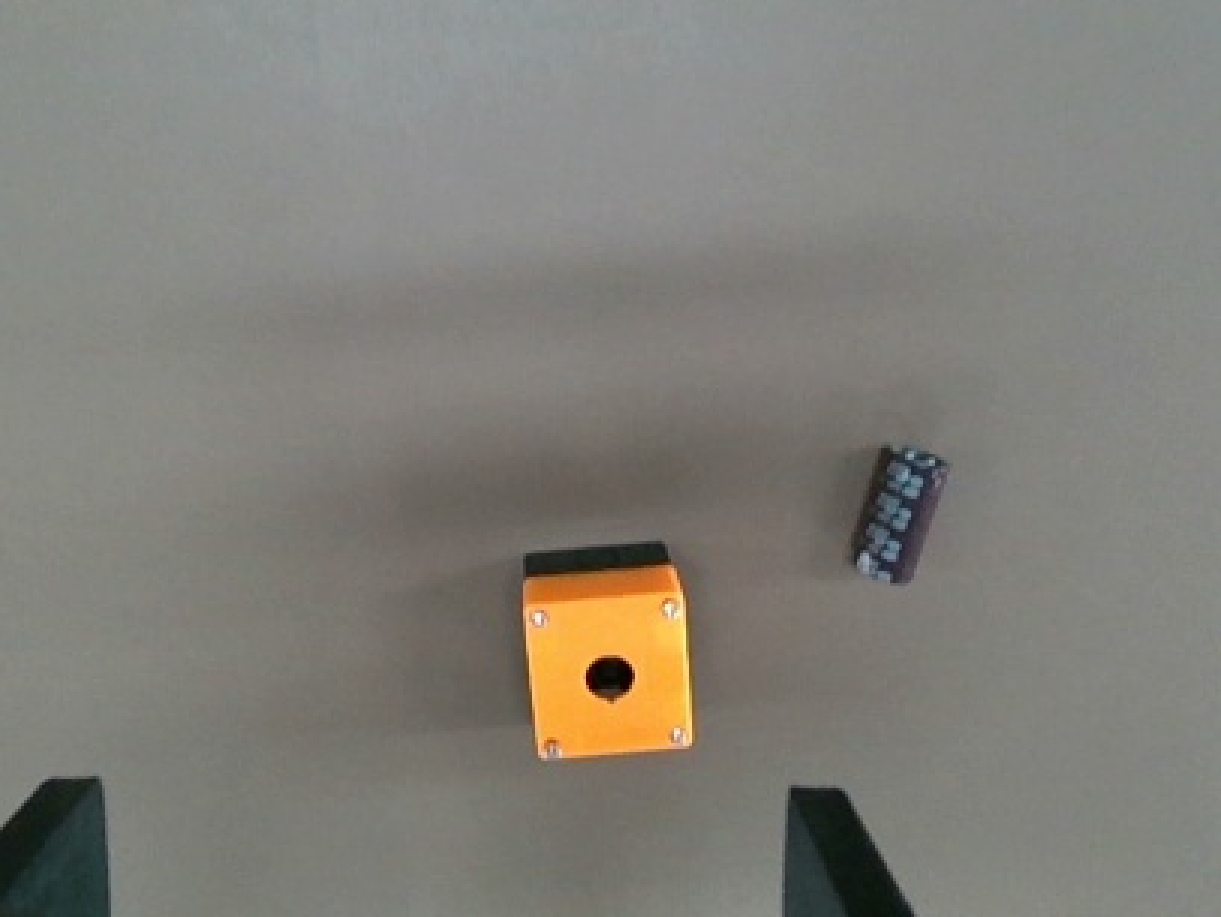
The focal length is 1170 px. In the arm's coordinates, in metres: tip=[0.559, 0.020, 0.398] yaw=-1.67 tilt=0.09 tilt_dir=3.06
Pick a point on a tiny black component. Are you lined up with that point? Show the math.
Tiny black component: at (903, 515)
Going straight down, the gripper lands at: (500, 343)
Error right in the picture ≈ 0.189 m
Error up in the picture ≈ -0.081 m
Picture right, in the arm's axes = (cos(yaw), sin(yaw)) = (cos(-1.67), sin(-1.67)) = (-0.099, -0.995)
Picture up, in the arm's axes = (-sin(yaw), cos(yaw)) = (0.995, -0.099)
Move = error right * picture right + error up * picture up = 0.189 * (-0.099, -0.995) + (-0.081) * (0.995, -0.099) = (-0.099, -0.180) m
Target = tip + move = (0.559, 0.020) + (-0.099, -0.180) = (0.460, -0.160) m
Length of the move = sqrt((-0.099)^2 + (-0.180)^2) = 0.205 m
Lined up (within 0.02 m)? 0.205 >= 0.02, so no
